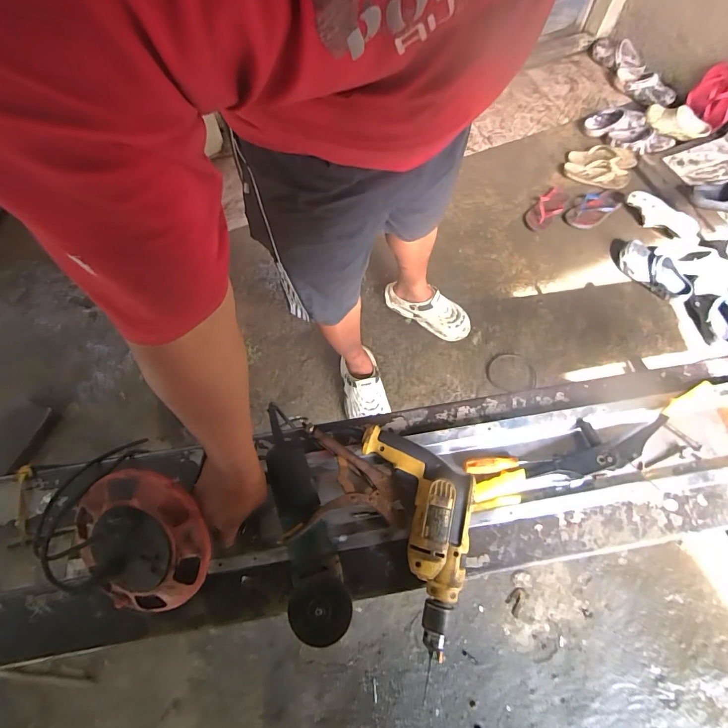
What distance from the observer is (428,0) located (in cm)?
20.9

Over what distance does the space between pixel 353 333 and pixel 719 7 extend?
1781 millimetres

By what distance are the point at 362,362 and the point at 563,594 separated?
80.2 cm

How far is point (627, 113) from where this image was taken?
157.8 centimetres

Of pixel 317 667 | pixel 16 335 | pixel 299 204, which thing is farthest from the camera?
pixel 16 335

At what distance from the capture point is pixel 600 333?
4.307 feet

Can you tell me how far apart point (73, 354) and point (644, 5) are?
2.489 metres

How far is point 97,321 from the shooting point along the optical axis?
132.6 cm

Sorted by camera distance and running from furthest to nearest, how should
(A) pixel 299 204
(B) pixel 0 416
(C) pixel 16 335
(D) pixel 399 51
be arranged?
(C) pixel 16 335
(B) pixel 0 416
(A) pixel 299 204
(D) pixel 399 51

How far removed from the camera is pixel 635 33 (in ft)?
5.443

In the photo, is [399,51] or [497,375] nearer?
[399,51]

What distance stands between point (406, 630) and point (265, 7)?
45.75 inches

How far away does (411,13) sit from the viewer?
0.700 ft

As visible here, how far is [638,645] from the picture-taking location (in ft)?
3.247

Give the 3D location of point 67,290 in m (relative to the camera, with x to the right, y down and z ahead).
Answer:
(-1.023, -0.254, 1.372)

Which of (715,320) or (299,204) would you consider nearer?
(299,204)

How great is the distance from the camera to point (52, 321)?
134.5 centimetres

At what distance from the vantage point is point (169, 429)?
116.0 centimetres

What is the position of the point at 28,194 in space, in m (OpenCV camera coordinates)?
(-0.164, -0.083, 0.194)

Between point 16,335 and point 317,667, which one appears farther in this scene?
point 16,335

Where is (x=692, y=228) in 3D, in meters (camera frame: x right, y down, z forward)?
(1.148, -0.474, 1.389)

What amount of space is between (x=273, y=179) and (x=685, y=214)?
5.160 feet

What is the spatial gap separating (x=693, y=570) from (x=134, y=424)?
166.6 centimetres
